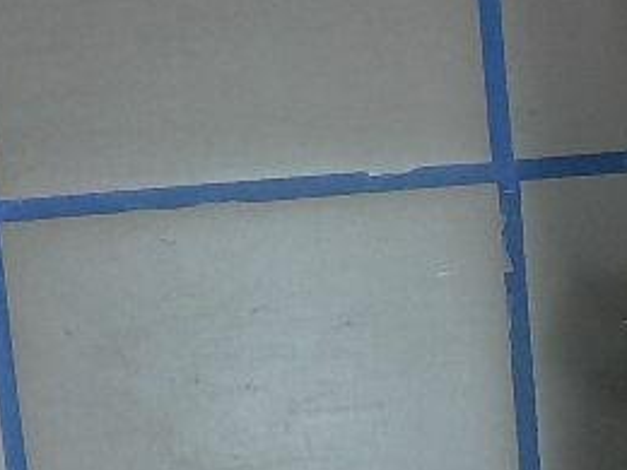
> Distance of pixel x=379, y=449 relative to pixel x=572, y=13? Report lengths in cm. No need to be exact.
22
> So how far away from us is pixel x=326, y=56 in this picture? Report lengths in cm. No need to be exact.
51
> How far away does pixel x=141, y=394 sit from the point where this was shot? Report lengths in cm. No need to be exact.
54
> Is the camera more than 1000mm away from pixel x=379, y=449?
No
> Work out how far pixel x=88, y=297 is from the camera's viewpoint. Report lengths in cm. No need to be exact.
54
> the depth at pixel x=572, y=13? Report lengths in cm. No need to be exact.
49
